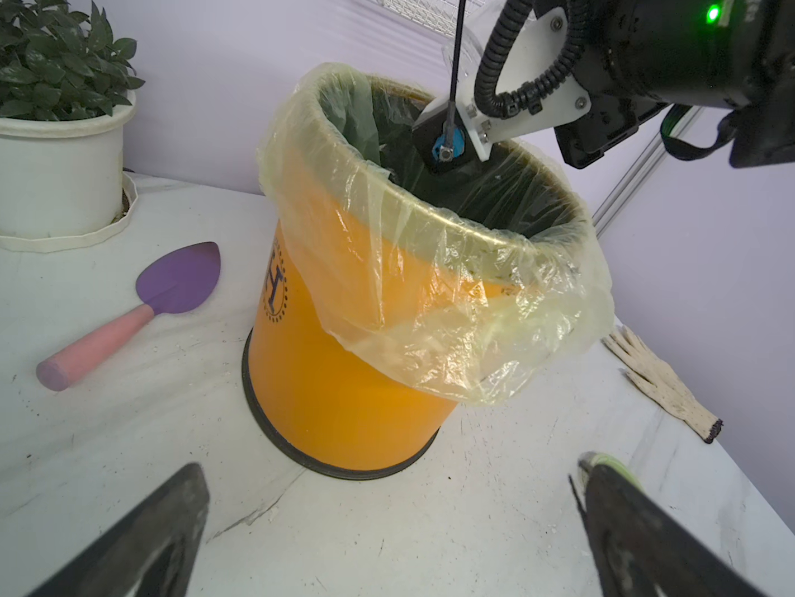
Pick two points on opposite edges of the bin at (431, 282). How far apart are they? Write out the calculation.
Actual size ≈ 20.6 cm
Opposite edges: (283, 106), (481, 404)
Size in pixels = √((481 − 283)² + (404 − 106)²) = 358 px
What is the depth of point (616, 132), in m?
0.22
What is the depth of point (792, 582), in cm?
47.1
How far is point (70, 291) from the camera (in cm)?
36.7
